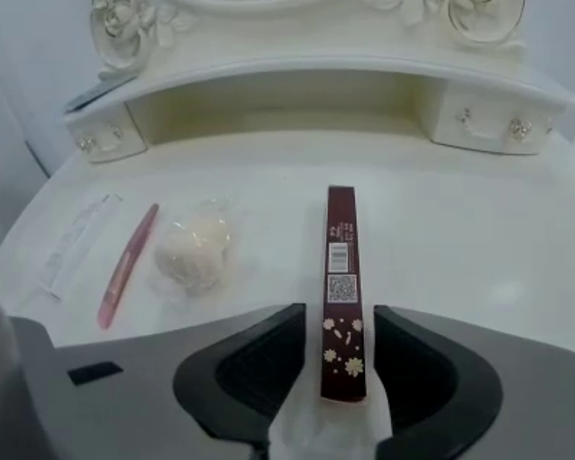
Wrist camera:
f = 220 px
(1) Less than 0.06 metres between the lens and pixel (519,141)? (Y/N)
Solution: N
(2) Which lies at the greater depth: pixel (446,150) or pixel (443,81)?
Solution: pixel (446,150)
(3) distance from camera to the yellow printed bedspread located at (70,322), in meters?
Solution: yellow printed bedspread not found
